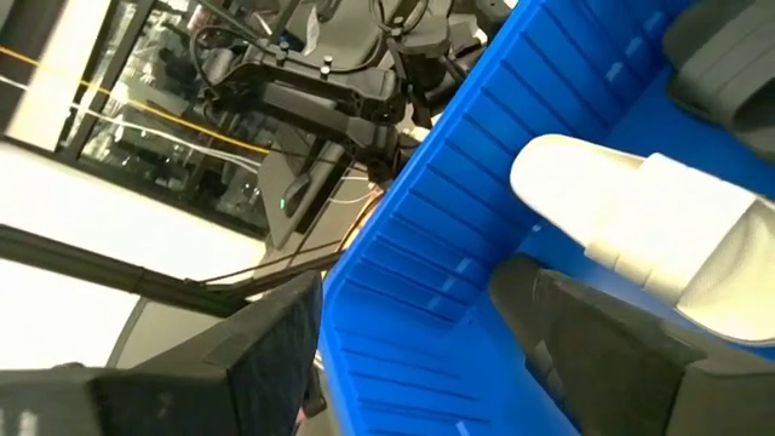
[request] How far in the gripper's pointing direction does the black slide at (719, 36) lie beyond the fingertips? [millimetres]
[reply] 244 mm
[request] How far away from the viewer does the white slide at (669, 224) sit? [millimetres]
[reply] 278 mm
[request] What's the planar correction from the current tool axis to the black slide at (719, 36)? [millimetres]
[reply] 247 mm to the right; 82 mm up
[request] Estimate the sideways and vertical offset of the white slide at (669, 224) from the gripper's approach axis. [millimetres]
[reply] 186 mm to the right; 46 mm down
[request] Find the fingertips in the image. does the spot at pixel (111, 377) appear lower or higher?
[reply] lower
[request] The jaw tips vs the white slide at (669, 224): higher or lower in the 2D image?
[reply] lower
